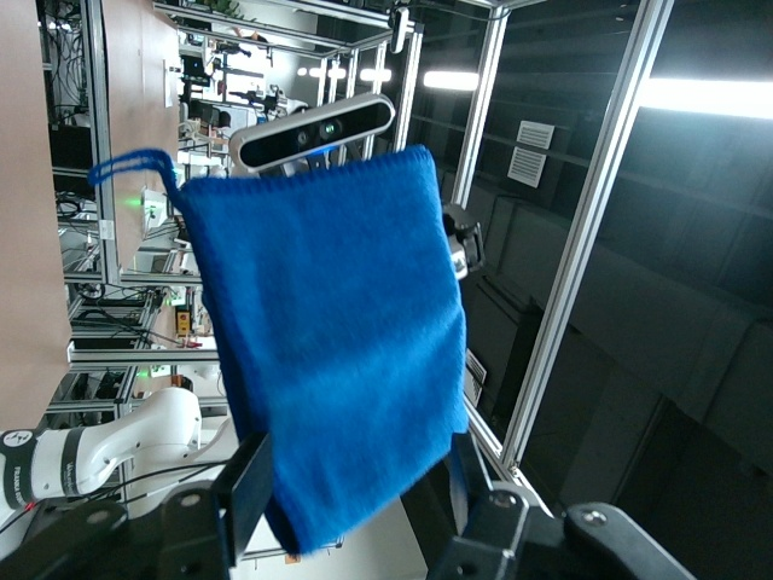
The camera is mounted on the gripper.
The towel located at (x=331, y=289) is located 0.065 metres from the end effector's fingertips.
